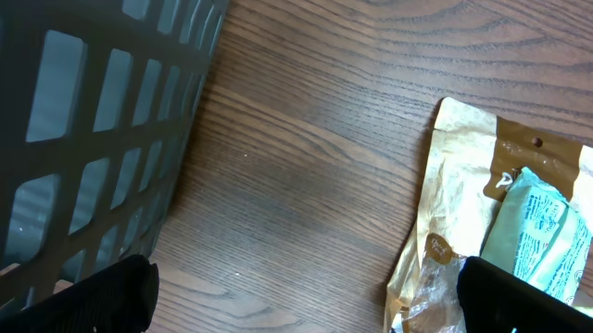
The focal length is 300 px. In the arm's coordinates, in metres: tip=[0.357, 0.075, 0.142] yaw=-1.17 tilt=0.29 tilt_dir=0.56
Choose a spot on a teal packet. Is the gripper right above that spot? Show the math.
Teal packet: at (538, 241)
Spot straight below the gripper: (304, 178)
Gap right in the picture ≈ 0.153 m
Gap up in the picture ≈ -0.028 m
Picture right, in the arm's axes = (cos(yaw), sin(yaw)) = (cos(-1.17), sin(-1.17)) = (0.390, -0.921)
Picture up, in the arm's axes = (-sin(yaw), cos(yaw)) = (0.921, 0.390)
Move = gap right · picture right + gap up · picture up = 0.153 · (0.390, -0.921) + (-0.028) · (0.921, 0.390) = (0.034, -0.152) m
Target = tip + move = (0.357, 0.075) + (0.034, -0.152) = (0.391, -0.077) m
Distance to move = √(0.034² + (-0.152)²) = 0.156 m
Lined up (within 0.02 m)? 0.156 ≥ 0.02, so no
